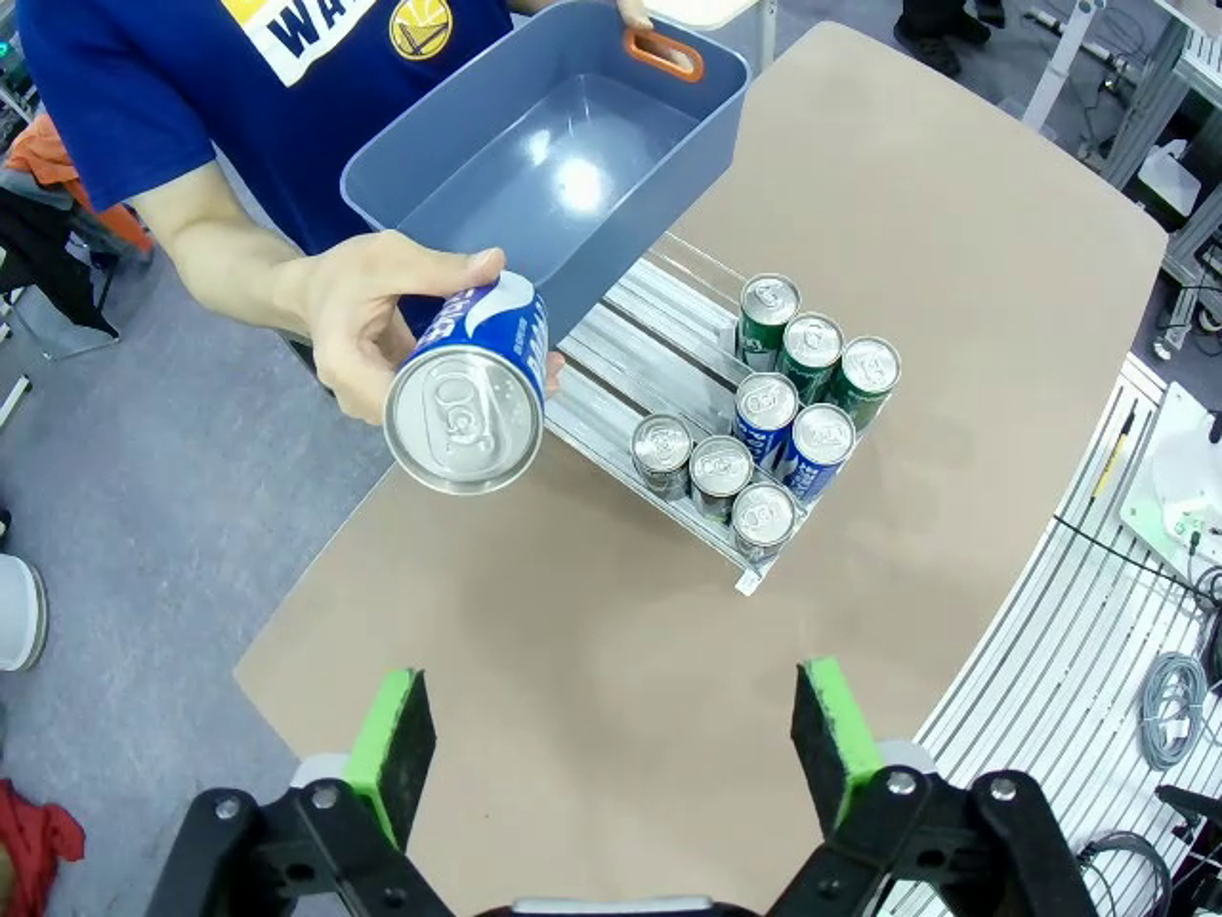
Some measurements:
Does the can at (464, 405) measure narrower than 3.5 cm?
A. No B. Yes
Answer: A.
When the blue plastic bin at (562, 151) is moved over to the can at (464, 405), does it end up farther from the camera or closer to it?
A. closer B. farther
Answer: A.
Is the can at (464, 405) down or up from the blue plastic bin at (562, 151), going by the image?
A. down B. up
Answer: A.
